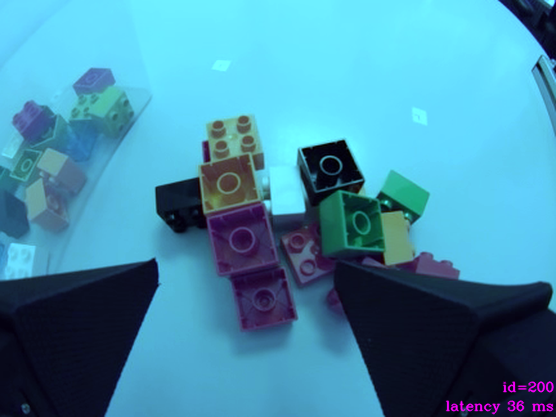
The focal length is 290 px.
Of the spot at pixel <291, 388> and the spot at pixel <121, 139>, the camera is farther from the spot at pixel <121, 139>.
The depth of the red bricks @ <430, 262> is 15.5 centimeters.
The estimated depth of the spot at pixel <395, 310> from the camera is 7.0 centimeters.
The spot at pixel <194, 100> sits 24.0 centimeters from the camera.
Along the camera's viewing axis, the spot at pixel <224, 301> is 17.6 centimeters out.
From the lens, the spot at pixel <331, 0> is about 31.7 centimeters away.
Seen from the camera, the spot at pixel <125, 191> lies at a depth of 20.4 centimeters.
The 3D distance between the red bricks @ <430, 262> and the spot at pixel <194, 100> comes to 22.6 centimeters.
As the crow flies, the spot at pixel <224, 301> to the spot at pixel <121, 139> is 16.1 centimeters.
